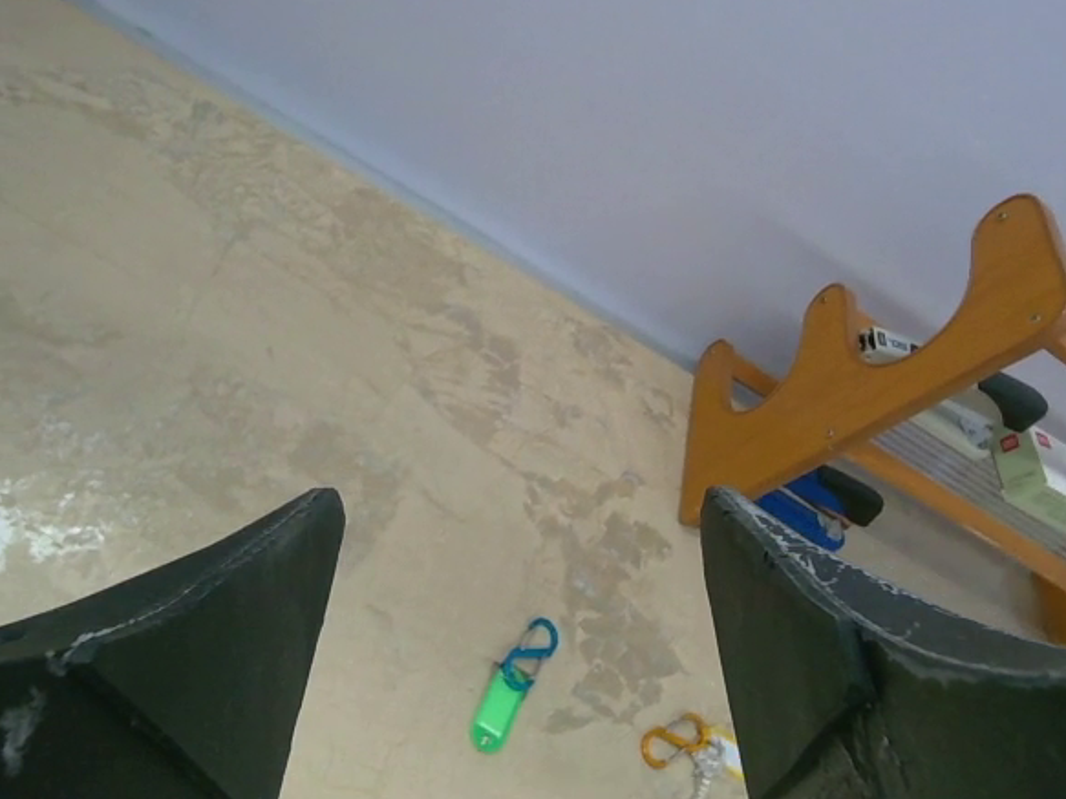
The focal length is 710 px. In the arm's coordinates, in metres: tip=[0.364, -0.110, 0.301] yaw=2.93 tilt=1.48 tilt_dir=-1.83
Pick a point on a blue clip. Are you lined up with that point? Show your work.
Blue clip: at (520, 679)
Where the gripper would land, going straight down: (249, 735)
Gap right in the image ≈ 0.145 m
Gap up in the image ≈ 0.044 m
Image right, in the arm's axes = (cos(yaw), sin(yaw)) = (cos(2.93), sin(2.93)) = (-0.978, 0.210)
Image up, in the arm's axes = (-sin(yaw), cos(yaw)) = (-0.210, -0.978)
Move = gap right × image right + gap up × image up = 0.145 × (-0.978, 0.210) + 0.044 × (-0.210, -0.978) = (-0.151, -0.013) m
Goal = tip + move = (0.364, -0.110) + (-0.151, -0.013) = (0.213, -0.123) m
Length of the move = √((-0.151)² + (-0.013)²) = 0.152 m
Lined up (within 0.02 m)? 0.152 ≥ 0.02, so no
